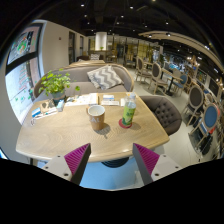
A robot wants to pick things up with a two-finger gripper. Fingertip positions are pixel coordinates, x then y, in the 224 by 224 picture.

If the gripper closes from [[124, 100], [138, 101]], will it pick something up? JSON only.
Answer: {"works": true}

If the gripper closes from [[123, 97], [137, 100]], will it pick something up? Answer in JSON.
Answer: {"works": true}

